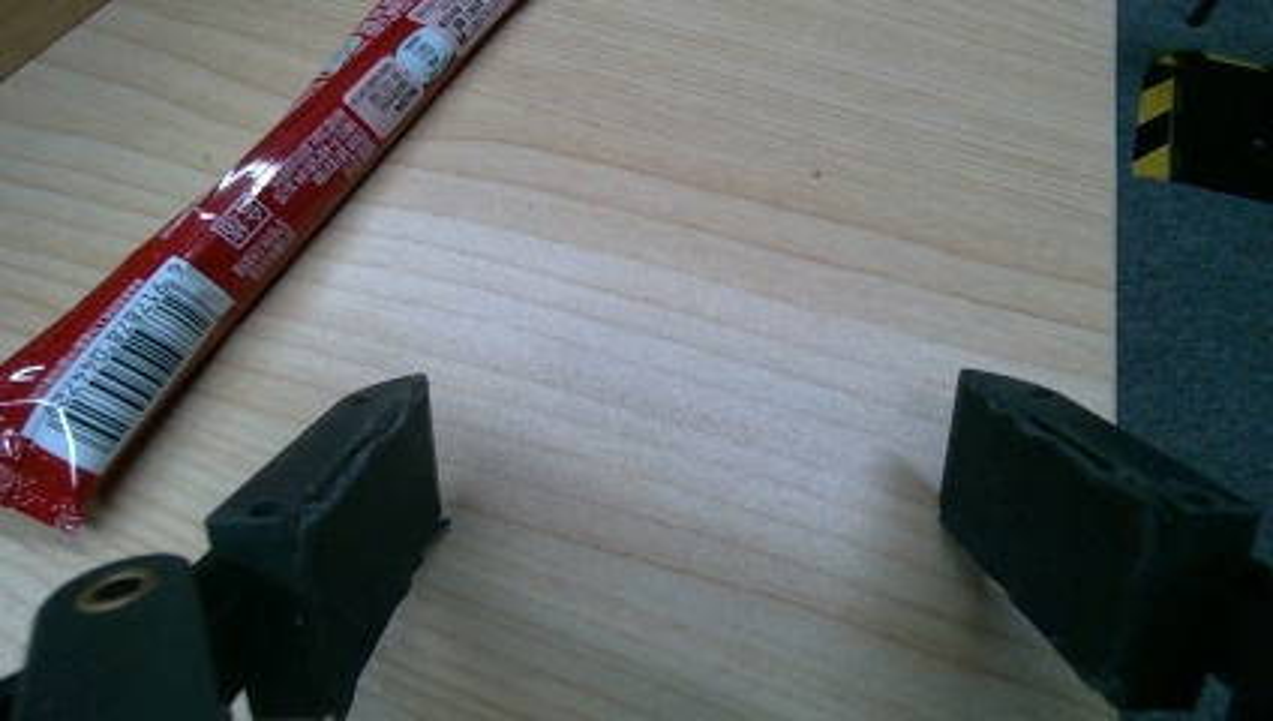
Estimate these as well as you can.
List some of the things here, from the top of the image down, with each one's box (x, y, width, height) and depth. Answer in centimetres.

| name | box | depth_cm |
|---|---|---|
| red snack wrapper | [0, 0, 522, 532] | 9.7 |
| black yellow striped object | [1132, 51, 141, 150] | 105.1 |

